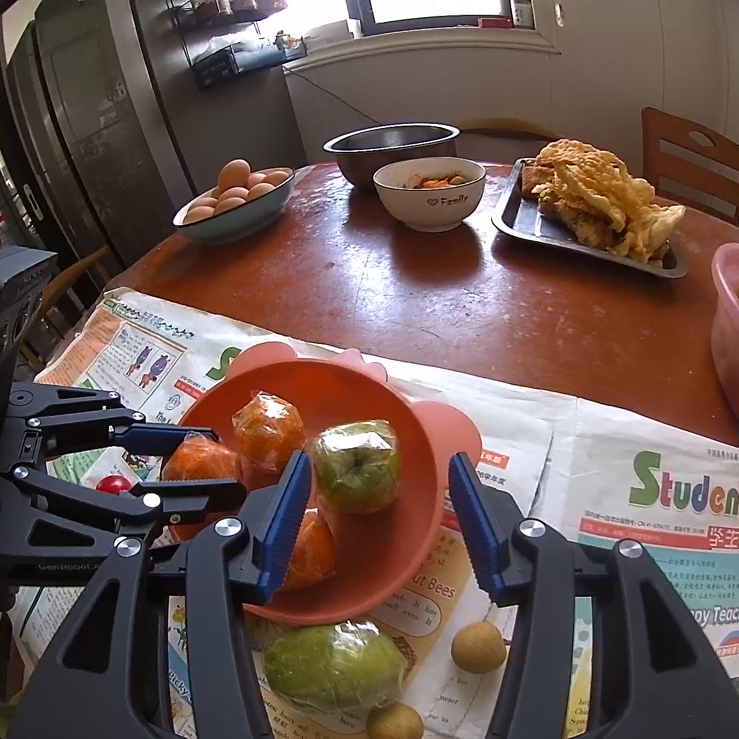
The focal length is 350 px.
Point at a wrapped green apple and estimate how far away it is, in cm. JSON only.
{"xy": [355, 473], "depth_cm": 13.0}
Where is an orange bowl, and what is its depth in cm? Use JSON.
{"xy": [429, 471], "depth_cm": 15.0}
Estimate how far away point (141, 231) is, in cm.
78.2
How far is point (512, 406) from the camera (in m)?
0.19
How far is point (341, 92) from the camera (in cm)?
88.3
